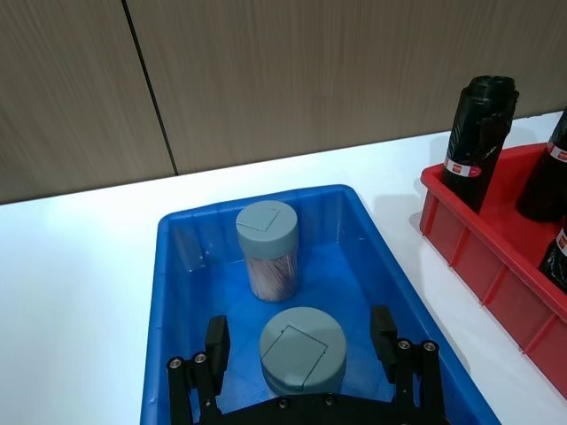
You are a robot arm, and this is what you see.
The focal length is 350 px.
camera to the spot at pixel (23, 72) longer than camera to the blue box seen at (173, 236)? Yep
